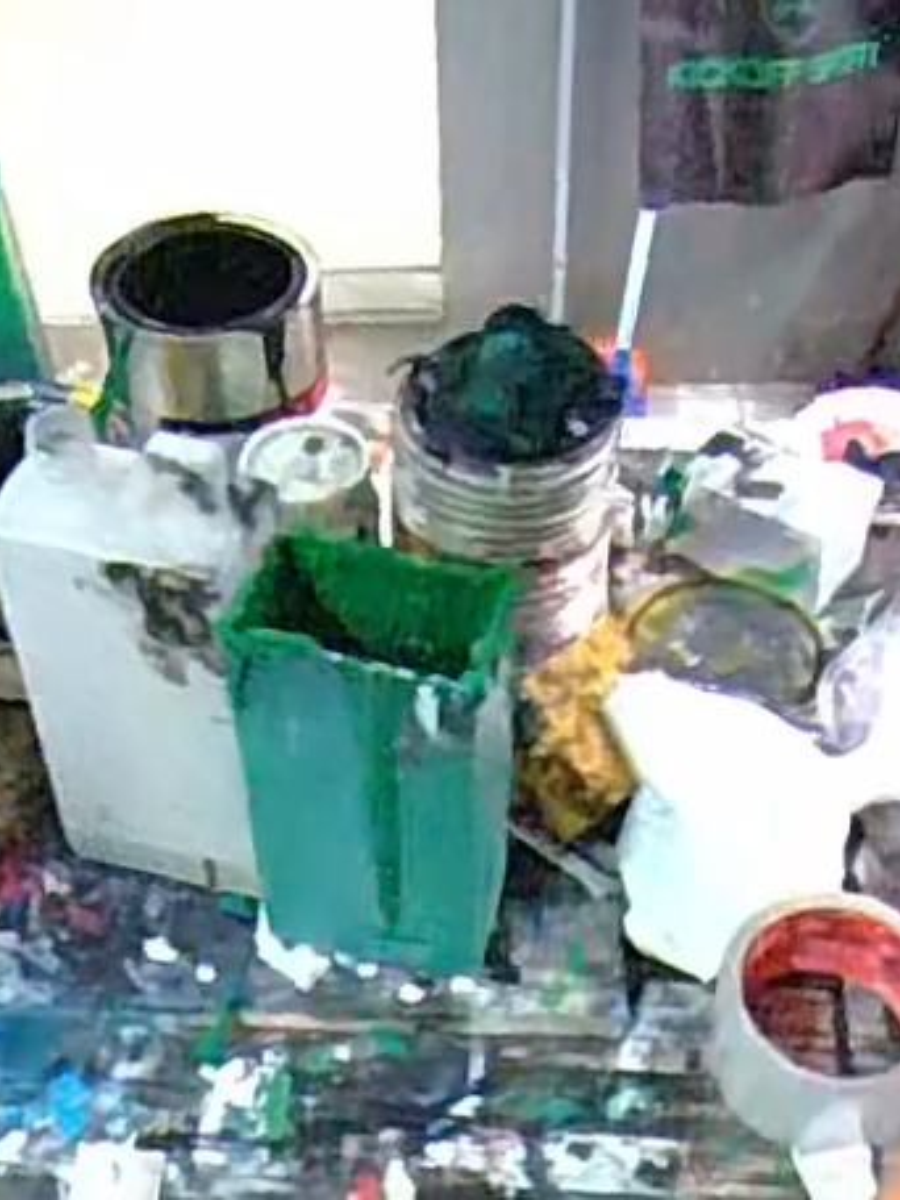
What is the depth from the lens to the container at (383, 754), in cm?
64.0
